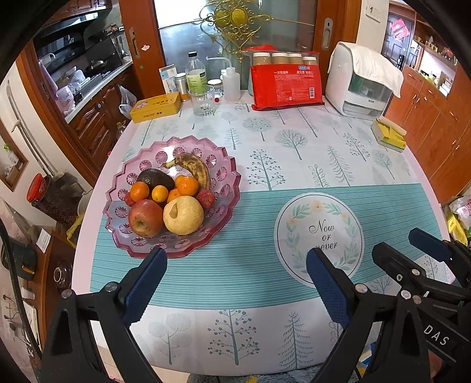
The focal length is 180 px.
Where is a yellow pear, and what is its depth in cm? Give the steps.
Pixel: (183, 214)
Endpoints: (174, 198), (191, 233)
Size in the image = √((191 − 174)² + (233 − 198)²) = 39 px
Actual size ≈ 6.6 cm
Distance from the camera = focal length × actual size / size in the image = 180 × 6.6 / 39 = 30.5 cm
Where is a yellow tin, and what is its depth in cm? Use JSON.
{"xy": [156, 106], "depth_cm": 53.1}
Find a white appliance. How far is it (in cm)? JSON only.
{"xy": [362, 84], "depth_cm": 41.9}
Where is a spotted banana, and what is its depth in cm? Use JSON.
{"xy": [195, 168], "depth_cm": 35.4}
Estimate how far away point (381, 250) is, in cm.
10.2
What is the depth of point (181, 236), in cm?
30.8
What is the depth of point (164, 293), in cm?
27.5
